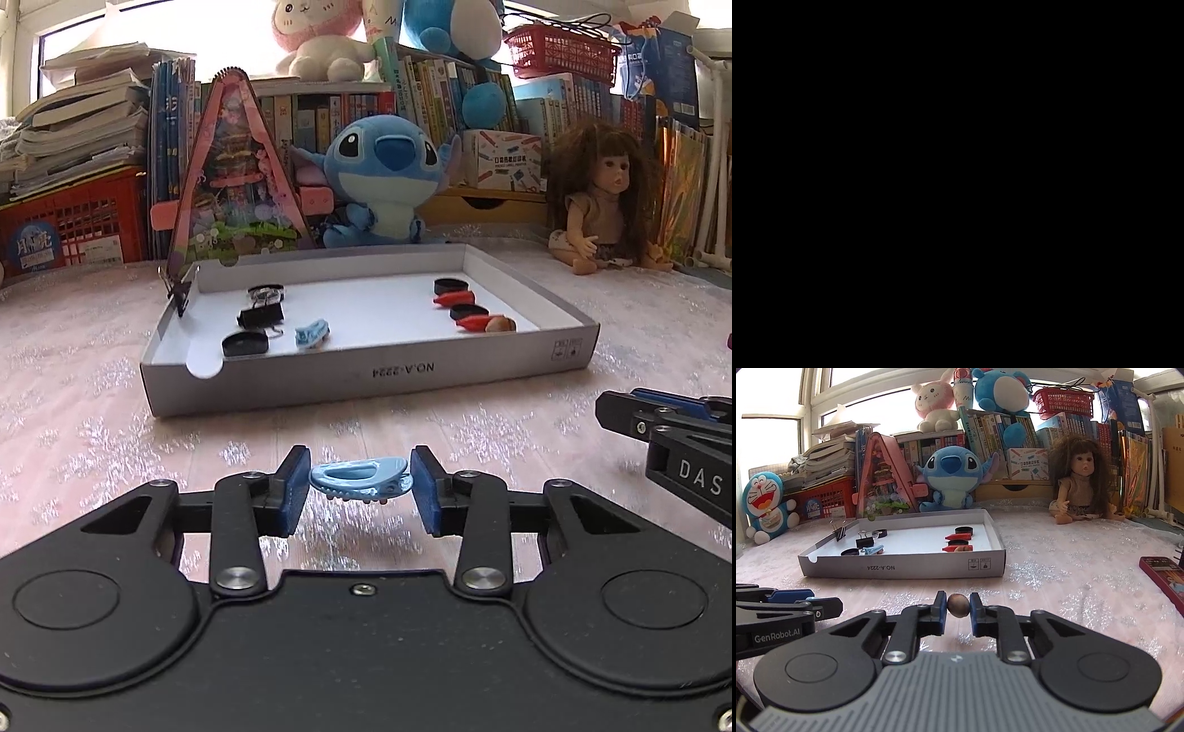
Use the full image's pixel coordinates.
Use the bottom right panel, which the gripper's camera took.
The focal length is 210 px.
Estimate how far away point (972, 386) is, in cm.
55.9
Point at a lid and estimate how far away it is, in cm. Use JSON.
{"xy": [904, 568], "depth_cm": 24.9}
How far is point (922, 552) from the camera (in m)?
0.333
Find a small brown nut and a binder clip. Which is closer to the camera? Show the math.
Small brown nut: at (958, 605), depth ≈ 13.1 cm
Binder clip: at (839, 531), depth ≈ 37.4 cm
Comparison: 13.1 < 37.4
Closer: small brown nut
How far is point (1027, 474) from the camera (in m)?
0.568
